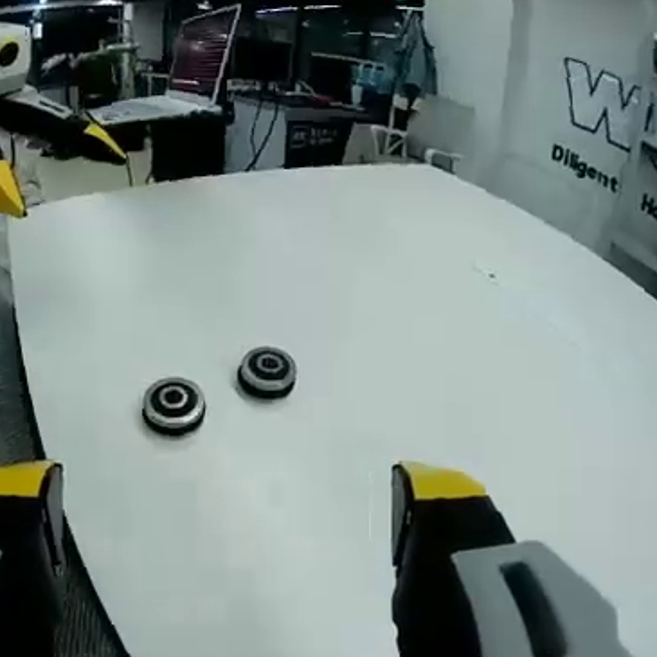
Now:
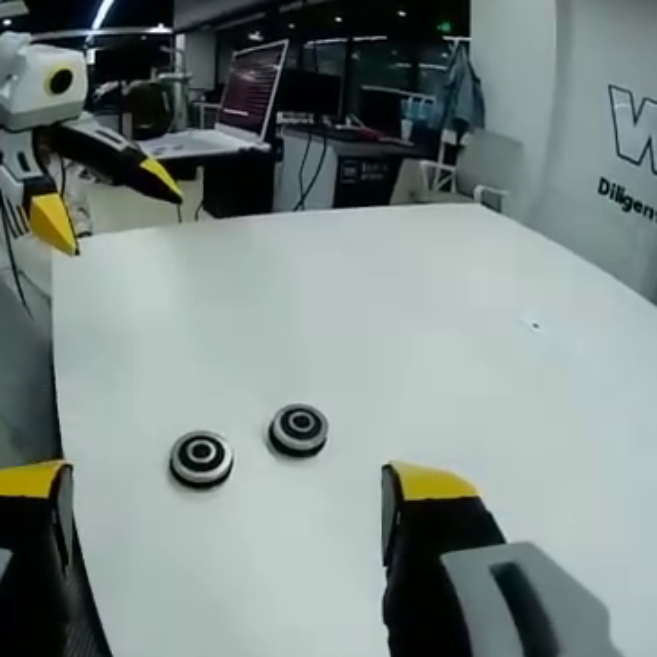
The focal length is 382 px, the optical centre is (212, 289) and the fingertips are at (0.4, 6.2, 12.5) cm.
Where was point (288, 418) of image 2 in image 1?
[256, 361]
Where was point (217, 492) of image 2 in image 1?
[193, 437]
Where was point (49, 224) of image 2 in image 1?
out of view
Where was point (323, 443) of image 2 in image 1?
[292, 384]
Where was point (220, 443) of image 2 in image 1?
[191, 389]
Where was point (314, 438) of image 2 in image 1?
[283, 379]
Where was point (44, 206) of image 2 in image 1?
out of view
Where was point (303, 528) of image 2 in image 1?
[283, 470]
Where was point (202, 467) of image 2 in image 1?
[175, 412]
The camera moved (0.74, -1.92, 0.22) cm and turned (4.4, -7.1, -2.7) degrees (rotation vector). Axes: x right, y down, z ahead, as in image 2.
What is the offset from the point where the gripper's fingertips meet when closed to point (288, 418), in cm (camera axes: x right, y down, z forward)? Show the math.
In image 1: (256, 361)
Lens distortion: too large to triangulate
Estimated depth ≈ 26.9 cm
Right of the camera ≈ 5.7 cm
Down from the camera ≈ 9.6 cm
From the fingertips = (right, down, depth) − fingertips = (5.7, 9.6, 26.9) − (0.4, 6.2, 12.5) = (5.3, 3.4, 14.4) cm
Between the fingers? no
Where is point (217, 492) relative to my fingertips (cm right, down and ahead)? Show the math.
In image 1: (193, 437)
Lens distortion: too large to triangulate
Estimated depth ≈ 23.1 cm
Right of the camera ≈ 0.4 cm
Down from the camera ≈ 13.6 cm
From the fingertips = (right, down, depth) − fingertips = (0.4, 13.6, 23.1) − (0.4, 6.2, 12.5) = (0.0, 7.4, 10.6) cm
Between the fingers? no
